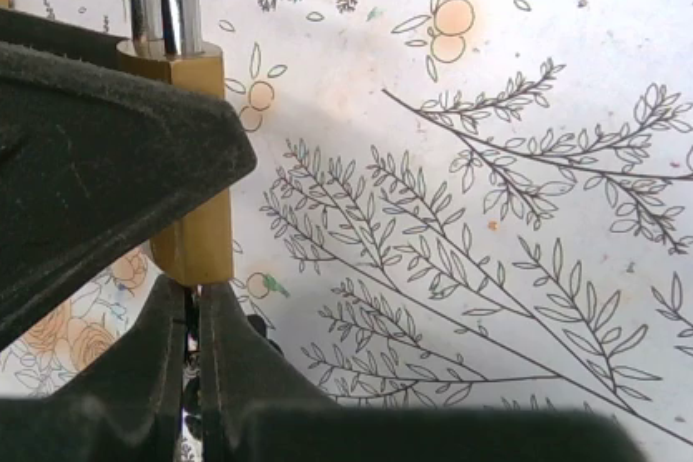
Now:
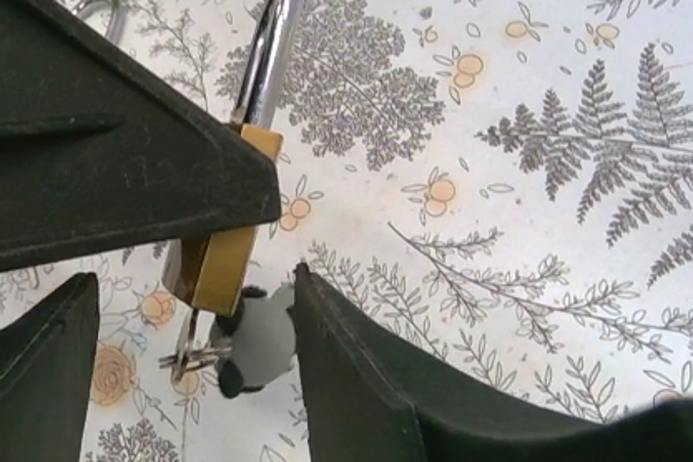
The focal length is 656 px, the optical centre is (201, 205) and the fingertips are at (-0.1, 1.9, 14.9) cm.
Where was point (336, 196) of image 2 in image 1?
[303, 66]
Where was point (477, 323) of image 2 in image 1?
[545, 222]
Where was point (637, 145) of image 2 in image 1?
out of view
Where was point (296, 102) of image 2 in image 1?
out of view
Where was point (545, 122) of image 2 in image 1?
out of view
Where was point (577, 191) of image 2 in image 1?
out of view
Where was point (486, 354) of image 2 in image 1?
[566, 271]
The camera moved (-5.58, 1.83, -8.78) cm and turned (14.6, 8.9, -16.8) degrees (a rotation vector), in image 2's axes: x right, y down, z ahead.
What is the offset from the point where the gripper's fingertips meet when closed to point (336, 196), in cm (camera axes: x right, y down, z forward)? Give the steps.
In image 1: (303, 66)
Lens distortion: small
Corrected for the turn = (303, 66) rotated by (-14.6, -8.9, 16.8) degrees = (211, 253)
Disparity in x = 211 - 336 = -125 px
Pixels from centre = 211 - 201 = 10 px
Depth = (focal length * move right - pixels from centre * move ahead) / disparity = (656 * (-5.58) - 10 * (-8.78)) / (-125) = (-3660.48 - (-87.8)) / (-125) = -3572.68 / (-125) = 28.6 cm
Right of the camera = (x - centre x) * depth / focal length = (336 - 201) * 28.6 / 656 = 5.9 cm
Down from the camera = (y - centre y) * depth / focal length = (196 - 205) * 28.6 / 656 = -0.4 cm
Offset = (right, down, depth) - fingertips = (5.9, -0.4, 28.6) - (-0.1, 1.9, 14.9) = (6.0, -2.3, 13.7) cm
If I closed now, would that point be between the fingertips? no
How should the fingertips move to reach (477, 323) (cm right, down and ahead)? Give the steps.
In image 1: (545, 222)
Lens distortion: small
Corrected for the turn = (545, 222) rotated by (-14.6, -8.9, 16.8) degrees = (397, 471)
Disparity in y = 471 - 323 = 148 px
Pixels from centre = 471 - 205 = 266 px
Depth = (focal length * move down - pixels from centre * move ahead) / disparity = (656 * 1.83 - 266 * (-8.78)) / 148 = (1200.48 - (-2335.48)) / 148 = 3535.96 / 148 = 23.9 cm
Right of the camera = (x - centre x) * depth / focal length = (477 - 201) * 23.9 / 656 = 10.1 cm
Down from the camera = (y - centre y) * depth / focal length = (323 - 205) * 23.9 / 656 = 4.3 cm
Offset = (right, down, depth) - fingertips = (10.1, 4.3, 23.9) - (-0.1, 1.9, 14.9) = (10.2, 2.4, 9.0) cm
If I closed now, would that point be between the fingertips? no
